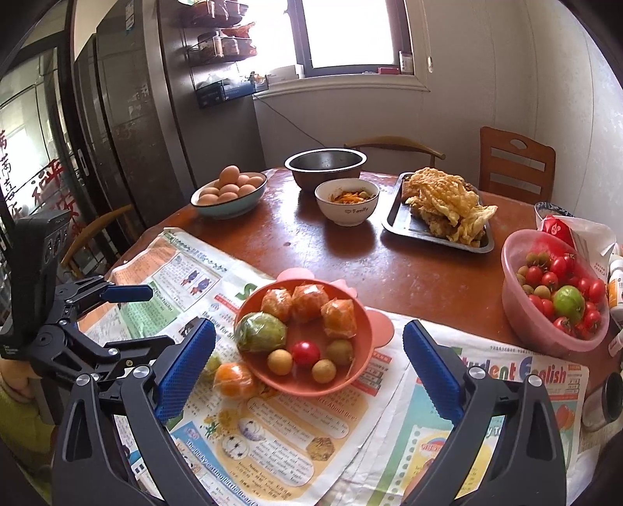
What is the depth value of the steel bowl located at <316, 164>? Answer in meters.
0.592 m.
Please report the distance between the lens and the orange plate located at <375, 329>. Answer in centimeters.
22.7 cm.
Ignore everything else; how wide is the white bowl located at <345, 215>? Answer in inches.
3.9 in.
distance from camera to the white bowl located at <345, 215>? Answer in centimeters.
38.2 cm.
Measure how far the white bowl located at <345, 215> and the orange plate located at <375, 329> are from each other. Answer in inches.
8.3 in.
